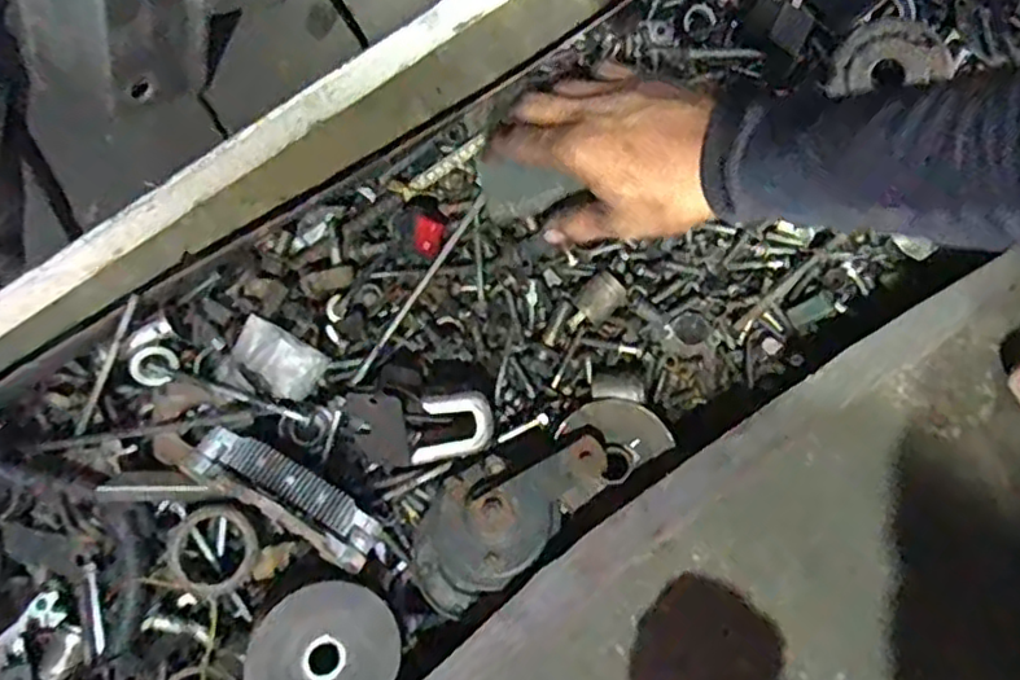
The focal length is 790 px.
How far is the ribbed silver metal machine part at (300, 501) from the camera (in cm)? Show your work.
Endpoints: (199, 440), (379, 550)
Physical size ≈ 12.0 cm
Apparent size = √((379 - 199)² + (550 - 440)²) = 211 px
Depth = focal length · physical size / apparent size = 790 · 12.0 / 211 = 44.9 cm
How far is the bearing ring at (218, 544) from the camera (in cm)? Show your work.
Endpoints: (213, 501), (214, 599)
Physical size ≈ 5.6 cm
Apparent size = √((214 - 213)² + (599 - 501)²) = 98 px
Depth = focal length · physical size / apparent size = 790 · 5.6 / 98 = 45.1 cm
